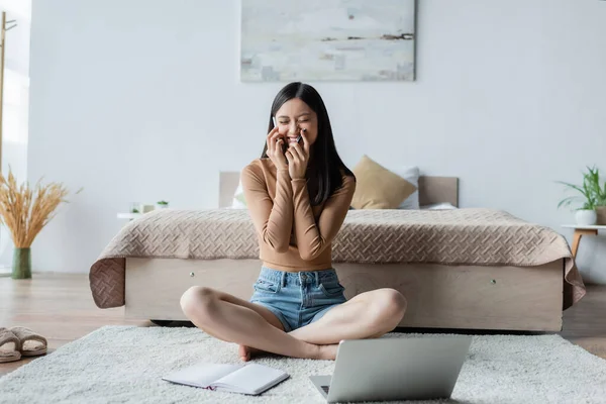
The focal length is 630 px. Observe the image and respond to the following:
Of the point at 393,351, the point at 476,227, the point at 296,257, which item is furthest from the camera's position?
the point at 476,227

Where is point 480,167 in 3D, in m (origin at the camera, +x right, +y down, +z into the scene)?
(1.23, -0.24, 4.36)

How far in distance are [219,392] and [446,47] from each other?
134 inches

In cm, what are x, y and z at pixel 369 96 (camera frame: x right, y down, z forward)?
(47, -74, 441)

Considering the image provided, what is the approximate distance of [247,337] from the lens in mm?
1866

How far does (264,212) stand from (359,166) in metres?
2.17

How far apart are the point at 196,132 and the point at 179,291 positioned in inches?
85.7

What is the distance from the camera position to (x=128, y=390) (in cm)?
161

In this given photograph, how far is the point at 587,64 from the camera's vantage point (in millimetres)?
4281

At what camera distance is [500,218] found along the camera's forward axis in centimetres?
272

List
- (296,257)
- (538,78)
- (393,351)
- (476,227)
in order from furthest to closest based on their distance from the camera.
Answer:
(538,78)
(476,227)
(296,257)
(393,351)

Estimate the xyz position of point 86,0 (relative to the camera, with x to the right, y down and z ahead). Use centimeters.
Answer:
(-159, -148, 459)

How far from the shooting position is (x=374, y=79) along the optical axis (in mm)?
4391

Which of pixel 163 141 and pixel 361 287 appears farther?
pixel 163 141

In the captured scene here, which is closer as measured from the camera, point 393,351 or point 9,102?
point 393,351

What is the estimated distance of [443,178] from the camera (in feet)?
14.3

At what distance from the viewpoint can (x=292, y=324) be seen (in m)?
2.00

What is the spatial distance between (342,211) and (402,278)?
1.83 feet

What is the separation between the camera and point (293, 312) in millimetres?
1992

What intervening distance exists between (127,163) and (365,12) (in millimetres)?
2000

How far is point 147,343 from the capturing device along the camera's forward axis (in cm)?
219

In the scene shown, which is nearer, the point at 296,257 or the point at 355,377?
the point at 355,377

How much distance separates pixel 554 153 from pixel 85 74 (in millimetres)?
3381
